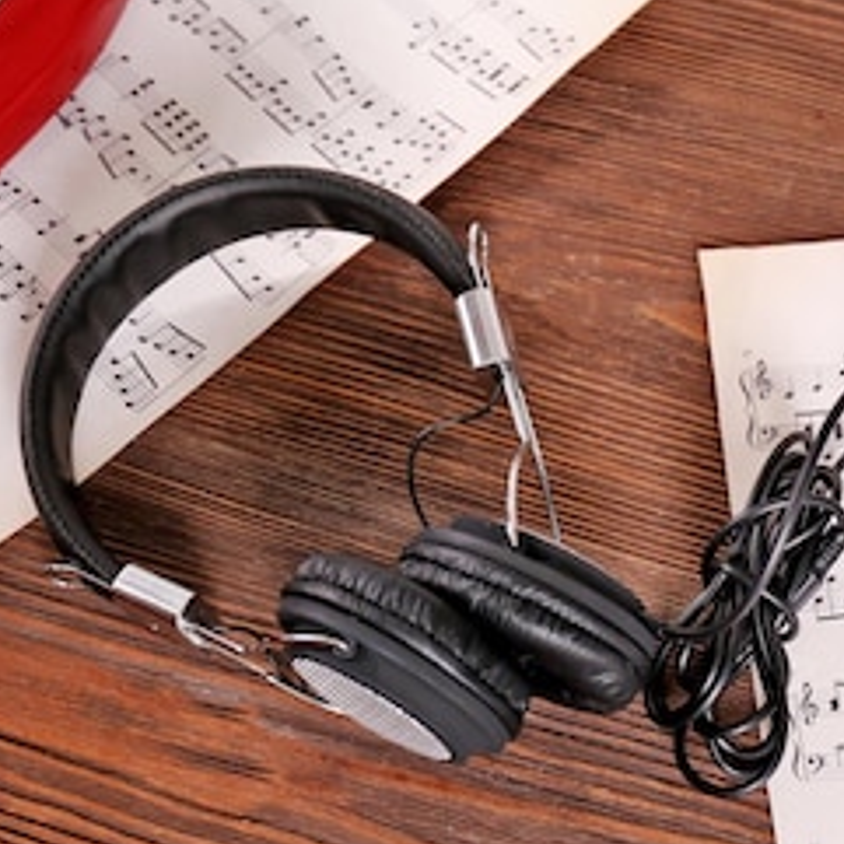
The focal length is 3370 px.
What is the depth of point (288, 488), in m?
0.920
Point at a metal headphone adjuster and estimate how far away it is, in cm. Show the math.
Location: (509, 383)
Opposite edges: (471, 225), (555, 541)
Size in the image = sqrt((555 - 471)^2 + (541 - 225)^2) = 327 px
Real size ≈ 8.4 cm
Depth = focal length * real size / size in the image = 3370 * 8.4 / 327 = 86.6 cm
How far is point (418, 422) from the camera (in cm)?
92.9
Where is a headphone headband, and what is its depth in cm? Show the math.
Location: (155, 264)
Opposite edges: (22, 457), (369, 183)
Size in the image = sqrt((369 - 22)^2 + (457 - 183)^2) = 442 px
Real size ≈ 11.7 cm
Depth = focal length * real size / size in the image = 3370 * 11.7 / 442 = 89.2 cm
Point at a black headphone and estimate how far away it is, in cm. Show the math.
Location: (344, 611)
Opposite edges: (106, 239), (583, 709)
Size in the image = sqrt((583 - 106)^2 + (709 - 239)^2) = 670 px
Real size ≈ 16.3 cm
Depth = focal length * real size / size in the image = 3370 * 16.3 / 670 = 82.0 cm
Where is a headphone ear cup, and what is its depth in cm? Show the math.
Location: (541, 611)
Opposite edges: (422, 534), (646, 677)
Size in the image = sqrt((646 - 422)^2 + (677 - 534)^2) = 266 px
Real size ≈ 6.4 cm
Depth = focal length * real size / size in the image = 3370 * 6.4 / 266 = 81.1 cm
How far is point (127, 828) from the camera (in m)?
0.878
